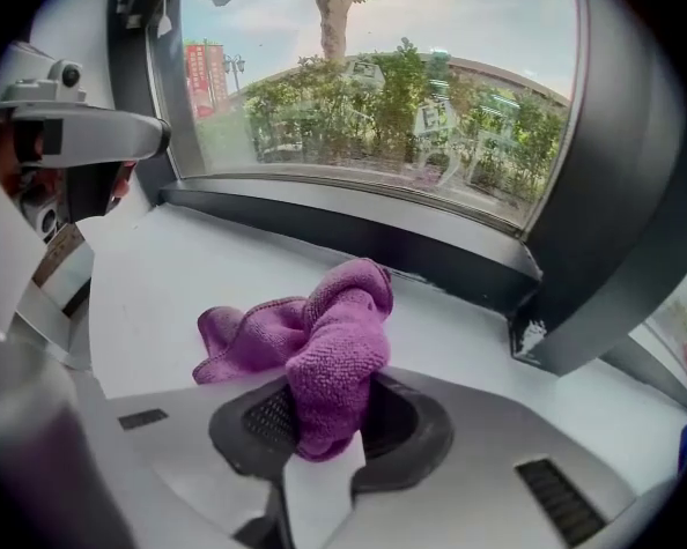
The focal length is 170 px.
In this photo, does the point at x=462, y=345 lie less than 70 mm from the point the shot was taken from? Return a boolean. False
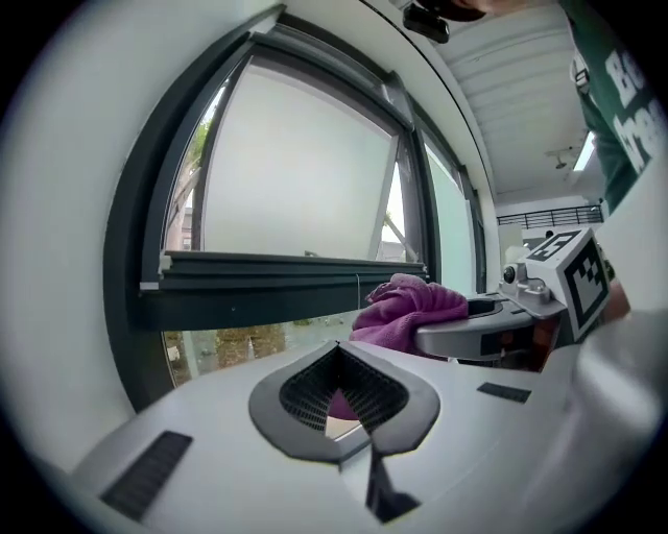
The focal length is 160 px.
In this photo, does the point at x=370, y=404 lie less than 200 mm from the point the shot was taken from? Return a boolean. True
